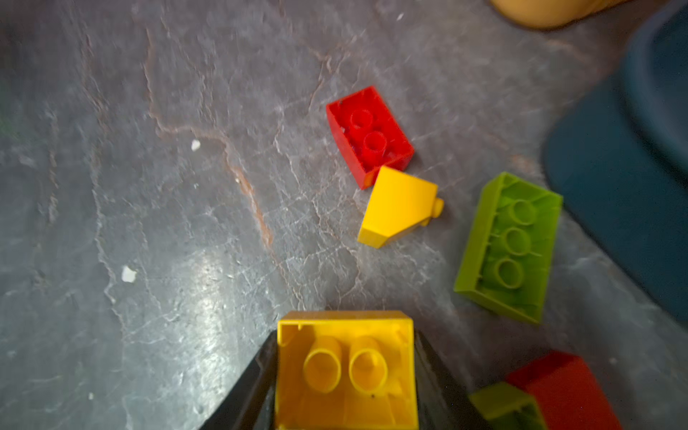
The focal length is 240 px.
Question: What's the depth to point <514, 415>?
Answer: 10.0 centimeters

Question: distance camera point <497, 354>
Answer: 12.5 centimeters

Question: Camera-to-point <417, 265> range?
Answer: 13.7 centimeters

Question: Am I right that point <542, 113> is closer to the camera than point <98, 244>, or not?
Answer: No

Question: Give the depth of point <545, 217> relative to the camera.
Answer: 12.5 centimeters

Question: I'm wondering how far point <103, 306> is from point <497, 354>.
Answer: 20.7 centimeters

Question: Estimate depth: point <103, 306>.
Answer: 12.8 centimeters

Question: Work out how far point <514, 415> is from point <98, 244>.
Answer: 22.1 centimeters

